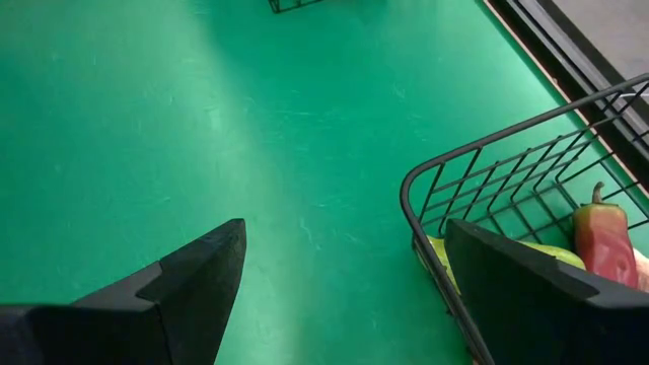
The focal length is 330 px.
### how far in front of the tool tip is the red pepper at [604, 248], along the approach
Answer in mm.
Roughly 118 mm.

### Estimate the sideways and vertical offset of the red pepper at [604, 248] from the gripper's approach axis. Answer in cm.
Right by 20.2 cm, down by 7.9 cm.

